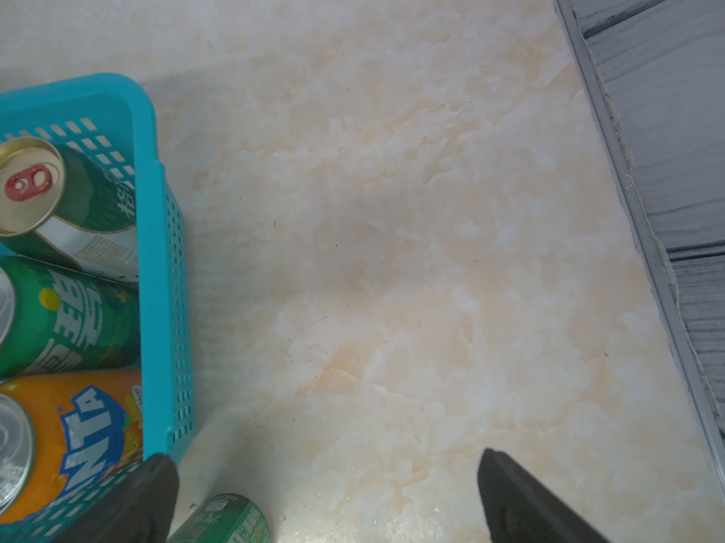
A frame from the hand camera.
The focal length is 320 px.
In this image, the silver-topped green can located at (51, 202) sits on the gripper's left.
Compared with the fingertips, the orange can located at (26, 443) sits off to the side by 14.0 centimetres to the left.
To line the gripper up with the silver-topped green can located at (51, 202) in its own frame, it must move 4.5 centimetres up.
The remaining forward travel before the fingers are even with the orange can located at (26, 443) is 3.5 centimetres.
The forward distance from the fingertips along the gripper's axis to the silver-topped green can located at (51, 202) is 10.3 centimetres.
